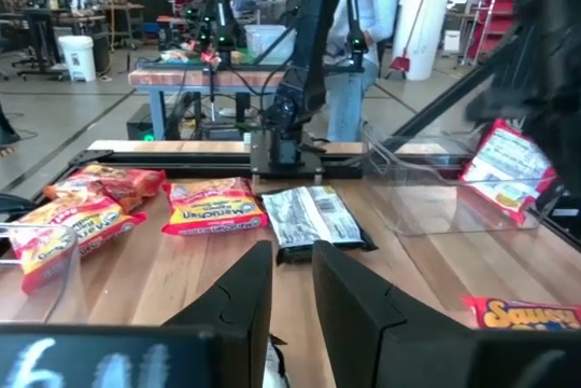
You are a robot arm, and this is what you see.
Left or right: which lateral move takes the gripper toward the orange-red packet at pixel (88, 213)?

left

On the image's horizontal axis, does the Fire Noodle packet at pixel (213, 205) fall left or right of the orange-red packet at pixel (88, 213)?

right

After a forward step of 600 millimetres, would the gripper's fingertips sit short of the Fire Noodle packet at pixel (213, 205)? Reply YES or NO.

NO

